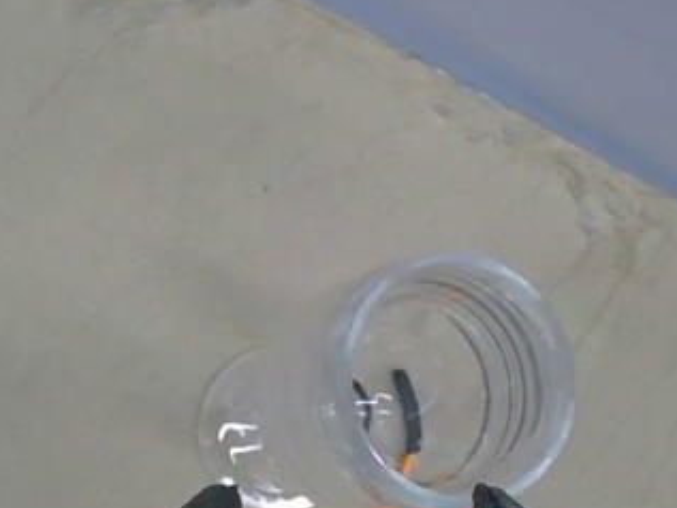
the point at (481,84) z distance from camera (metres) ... 0.441
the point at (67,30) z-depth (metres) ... 0.389
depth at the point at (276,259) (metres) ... 0.391
